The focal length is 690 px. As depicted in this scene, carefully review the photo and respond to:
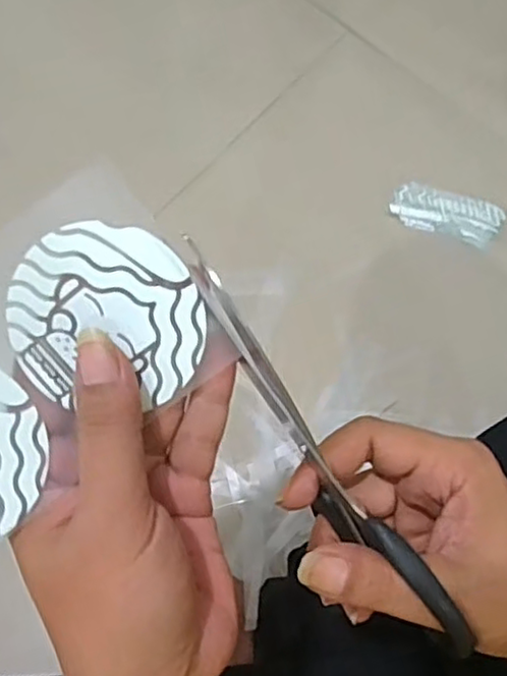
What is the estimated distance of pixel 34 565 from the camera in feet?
0.769

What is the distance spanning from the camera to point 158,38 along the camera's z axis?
775mm

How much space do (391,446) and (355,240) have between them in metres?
0.438

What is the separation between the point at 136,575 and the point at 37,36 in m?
0.686

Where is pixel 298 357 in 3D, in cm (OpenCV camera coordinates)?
(4.3, 2.2, 66.1)

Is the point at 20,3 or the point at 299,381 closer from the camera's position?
the point at 299,381

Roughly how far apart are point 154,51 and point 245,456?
43.4 centimetres

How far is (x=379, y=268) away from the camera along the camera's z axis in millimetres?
697

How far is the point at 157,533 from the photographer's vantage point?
0.228m

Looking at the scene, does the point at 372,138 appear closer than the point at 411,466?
No

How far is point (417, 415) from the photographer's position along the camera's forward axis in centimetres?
62.9

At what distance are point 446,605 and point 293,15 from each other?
0.704 meters

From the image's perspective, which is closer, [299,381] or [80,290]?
[80,290]

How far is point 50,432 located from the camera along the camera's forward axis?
248 mm

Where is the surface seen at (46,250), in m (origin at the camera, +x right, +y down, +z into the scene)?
(-0.070, -0.027, 0.243)

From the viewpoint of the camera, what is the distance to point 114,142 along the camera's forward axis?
0.729m

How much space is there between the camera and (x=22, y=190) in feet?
2.293

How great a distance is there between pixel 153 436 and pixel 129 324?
0.045 metres

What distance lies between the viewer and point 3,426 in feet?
0.798

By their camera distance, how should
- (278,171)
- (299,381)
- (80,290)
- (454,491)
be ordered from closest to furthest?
(80,290) → (454,491) → (299,381) → (278,171)

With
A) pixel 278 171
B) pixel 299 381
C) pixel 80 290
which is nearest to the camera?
pixel 80 290

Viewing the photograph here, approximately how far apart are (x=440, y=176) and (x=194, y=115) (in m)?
0.256

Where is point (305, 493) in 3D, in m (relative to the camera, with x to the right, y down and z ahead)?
(0.023, 0.067, 0.288)
